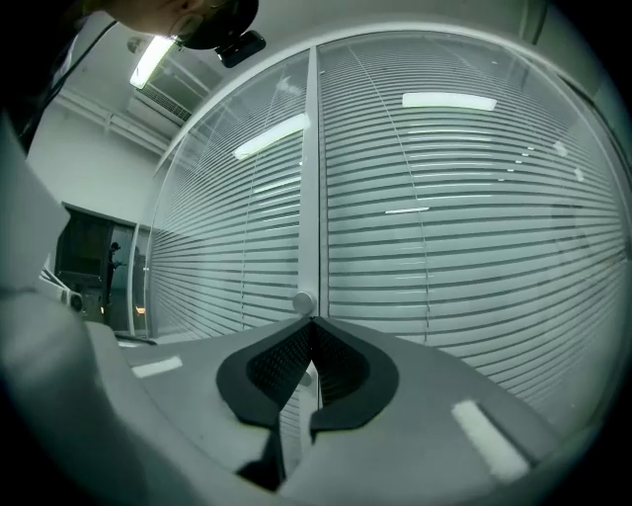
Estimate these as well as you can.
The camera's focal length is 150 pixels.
Q1. I need to know which is nearer the camera, the surface at 373,140 or the surface at 215,132.
A1. The surface at 373,140

Q2. What's the range from the camera to the surface at 308,218, in inches? No need to be exact.
A2. 9 inches

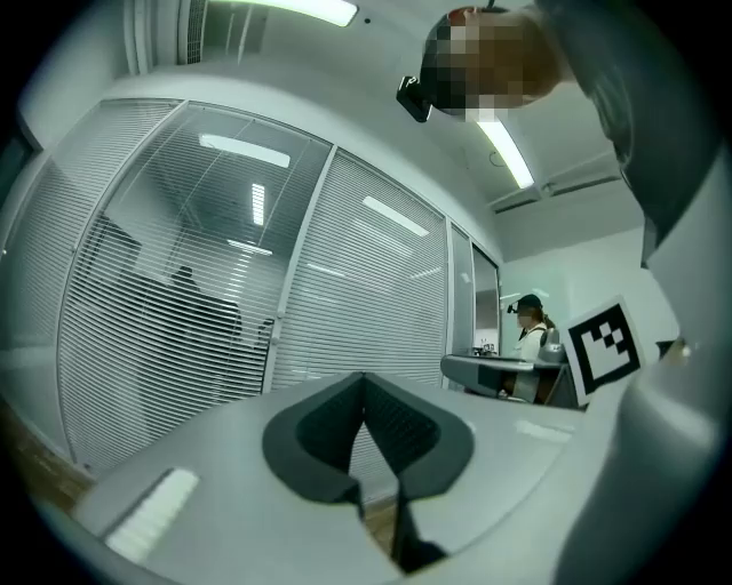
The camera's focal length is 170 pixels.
Q3. I need to know which is nearer the camera, the surface at 329,147 or the surface at 255,192.
A3. The surface at 255,192

Q4. What's the range from the camera to the surface at 423,143, in inches? No need to be exact.
A4. 72 inches

